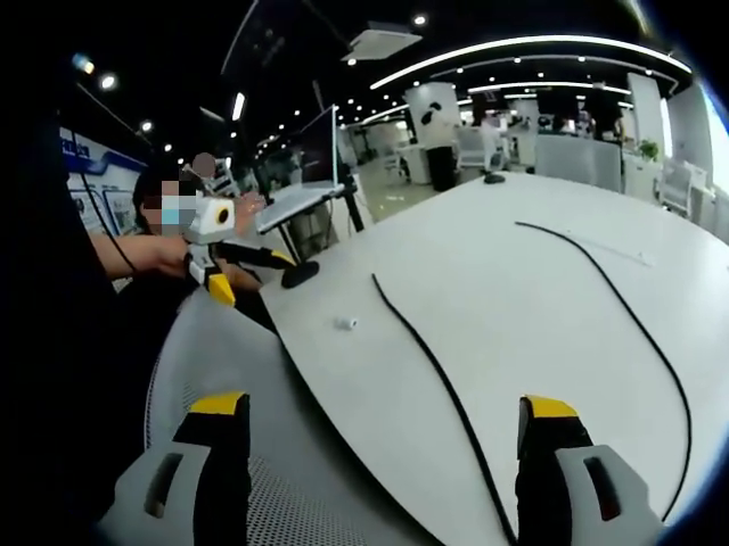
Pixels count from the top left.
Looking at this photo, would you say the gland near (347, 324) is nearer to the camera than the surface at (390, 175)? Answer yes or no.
Yes.

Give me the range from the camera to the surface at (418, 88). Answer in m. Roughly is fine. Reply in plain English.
The estimated depth of the surface at (418, 88) from the camera is 4.49 metres.

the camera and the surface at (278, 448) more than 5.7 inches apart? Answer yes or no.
Yes.

